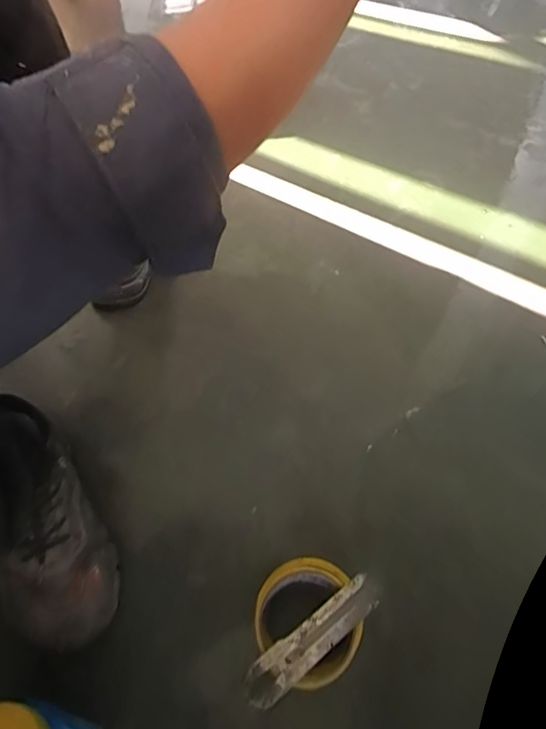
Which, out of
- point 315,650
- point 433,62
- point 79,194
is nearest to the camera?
point 79,194

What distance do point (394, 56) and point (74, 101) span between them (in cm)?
142.1

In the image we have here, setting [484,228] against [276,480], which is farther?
[484,228]

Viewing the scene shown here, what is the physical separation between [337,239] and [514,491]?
1.553 ft

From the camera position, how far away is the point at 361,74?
118.9cm

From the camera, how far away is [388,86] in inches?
46.22

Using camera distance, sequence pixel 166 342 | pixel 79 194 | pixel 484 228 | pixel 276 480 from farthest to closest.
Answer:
pixel 484 228 > pixel 166 342 > pixel 276 480 > pixel 79 194

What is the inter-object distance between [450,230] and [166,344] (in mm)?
512

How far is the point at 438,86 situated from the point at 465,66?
156 mm

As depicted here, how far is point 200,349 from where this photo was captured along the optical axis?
684mm

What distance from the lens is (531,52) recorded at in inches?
52.16

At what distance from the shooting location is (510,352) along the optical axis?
64.3 centimetres

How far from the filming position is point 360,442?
22.54 inches

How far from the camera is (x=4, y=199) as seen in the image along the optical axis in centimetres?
15.7

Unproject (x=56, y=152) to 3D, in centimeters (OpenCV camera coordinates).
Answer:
(-7.1, -7.0, 15.7)

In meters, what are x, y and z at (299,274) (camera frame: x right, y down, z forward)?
(0.041, -0.139, 0.734)

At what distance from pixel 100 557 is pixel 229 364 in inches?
11.58

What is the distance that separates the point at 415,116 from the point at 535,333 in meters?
0.665

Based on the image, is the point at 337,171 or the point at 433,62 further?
the point at 433,62

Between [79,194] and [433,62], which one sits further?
[433,62]

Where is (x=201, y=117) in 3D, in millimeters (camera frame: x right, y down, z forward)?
(-24, -85, 163)

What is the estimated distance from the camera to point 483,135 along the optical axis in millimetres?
1020

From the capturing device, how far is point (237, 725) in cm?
53.2
